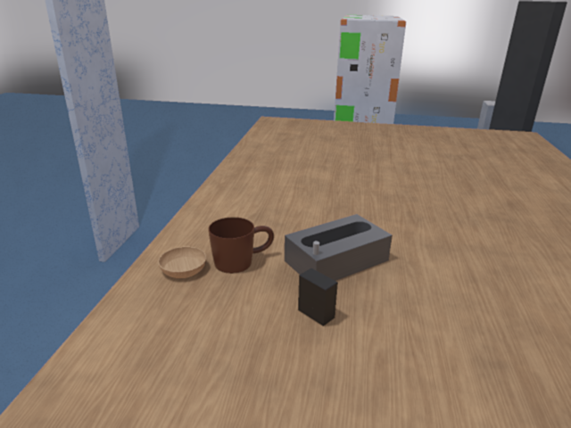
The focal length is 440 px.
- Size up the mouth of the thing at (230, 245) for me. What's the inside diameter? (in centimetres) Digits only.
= 7
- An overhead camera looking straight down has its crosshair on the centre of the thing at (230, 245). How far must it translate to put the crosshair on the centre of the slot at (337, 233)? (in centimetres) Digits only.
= 17
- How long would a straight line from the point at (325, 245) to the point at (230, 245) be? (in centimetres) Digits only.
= 14
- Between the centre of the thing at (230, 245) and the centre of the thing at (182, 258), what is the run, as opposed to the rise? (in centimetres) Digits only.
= 8
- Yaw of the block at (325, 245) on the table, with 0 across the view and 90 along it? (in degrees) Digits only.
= 32
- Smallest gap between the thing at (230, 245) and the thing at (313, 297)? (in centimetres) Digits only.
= 12
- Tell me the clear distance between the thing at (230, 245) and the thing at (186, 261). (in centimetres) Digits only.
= 1
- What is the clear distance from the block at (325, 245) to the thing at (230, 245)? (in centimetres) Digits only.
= 2
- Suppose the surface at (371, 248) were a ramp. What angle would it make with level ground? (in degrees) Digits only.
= 90
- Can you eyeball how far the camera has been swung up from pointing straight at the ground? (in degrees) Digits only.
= 63
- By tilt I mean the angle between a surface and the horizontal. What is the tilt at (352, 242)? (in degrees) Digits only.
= 1
